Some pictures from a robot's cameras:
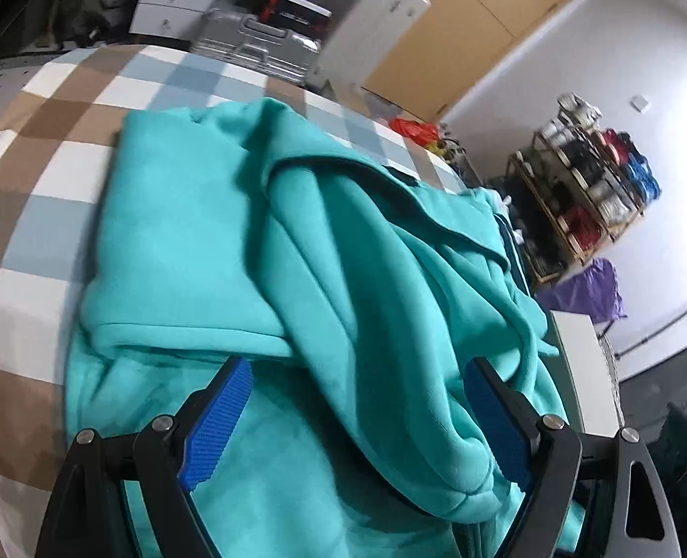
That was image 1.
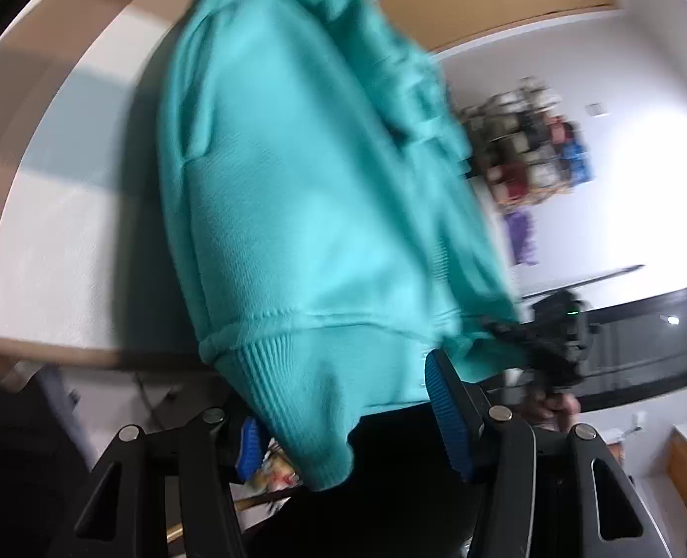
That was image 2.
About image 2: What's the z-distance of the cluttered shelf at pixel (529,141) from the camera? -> 118.8 cm
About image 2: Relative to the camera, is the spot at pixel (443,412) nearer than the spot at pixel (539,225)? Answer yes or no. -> yes
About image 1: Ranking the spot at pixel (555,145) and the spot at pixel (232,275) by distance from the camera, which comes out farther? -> the spot at pixel (555,145)
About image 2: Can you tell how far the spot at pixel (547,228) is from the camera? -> 133.5 cm
